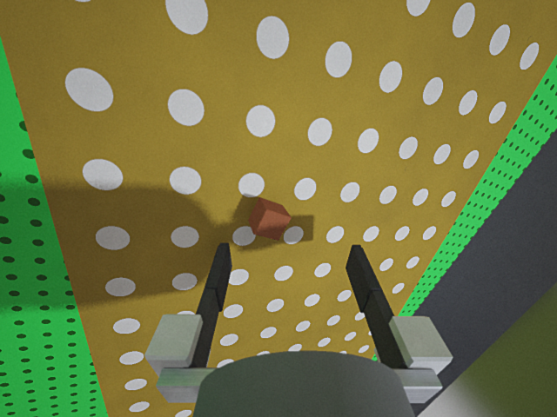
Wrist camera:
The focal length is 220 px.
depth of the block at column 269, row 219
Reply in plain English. The camera sees the block at column 269, row 219 at a depth of 11.8 cm.
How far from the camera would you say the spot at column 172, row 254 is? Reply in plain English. The distance from the camera to the spot at column 172, row 254 is 12.8 cm.
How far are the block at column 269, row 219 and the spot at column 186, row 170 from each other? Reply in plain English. The direct distance between the block at column 269, row 219 and the spot at column 186, row 170 works out to 4.9 cm.
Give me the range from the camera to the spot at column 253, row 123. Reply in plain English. Judging by eye, the spot at column 253, row 123 is 10.9 cm from the camera.
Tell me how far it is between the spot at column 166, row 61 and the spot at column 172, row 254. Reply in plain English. A string stretched from the spot at column 166, row 61 to the spot at column 172, row 254 would measure 9.8 cm.
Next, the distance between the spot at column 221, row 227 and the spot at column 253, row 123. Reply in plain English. Between the spot at column 221, row 227 and the spot at column 253, row 123, the distance is 6.2 cm.
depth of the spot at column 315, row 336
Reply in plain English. Seen from the camera, the spot at column 315, row 336 lies at a depth of 22.2 cm.
